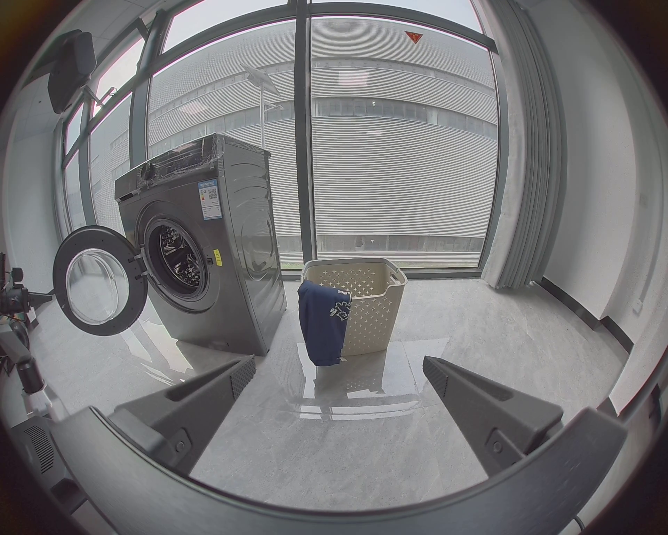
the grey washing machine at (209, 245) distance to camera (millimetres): 484
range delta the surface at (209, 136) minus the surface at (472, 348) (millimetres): -334
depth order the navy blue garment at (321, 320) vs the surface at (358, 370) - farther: surface at (358, 370)
